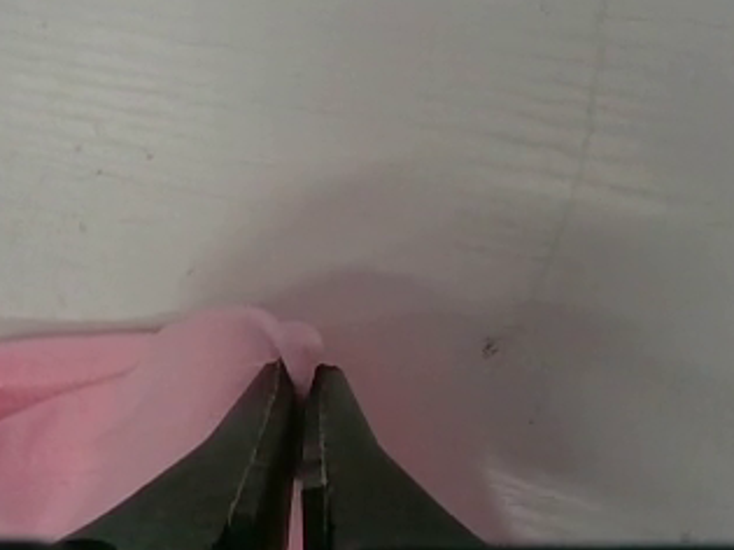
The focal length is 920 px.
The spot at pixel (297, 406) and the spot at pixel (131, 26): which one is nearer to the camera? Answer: The spot at pixel (297, 406)
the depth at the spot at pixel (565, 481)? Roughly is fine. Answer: ~0.17 m
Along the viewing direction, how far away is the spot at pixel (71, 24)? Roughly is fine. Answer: ~0.20 m
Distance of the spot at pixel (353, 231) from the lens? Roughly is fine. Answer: ~0.18 m
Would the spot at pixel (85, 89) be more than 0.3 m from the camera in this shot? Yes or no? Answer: No
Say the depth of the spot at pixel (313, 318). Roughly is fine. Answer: ~0.19 m
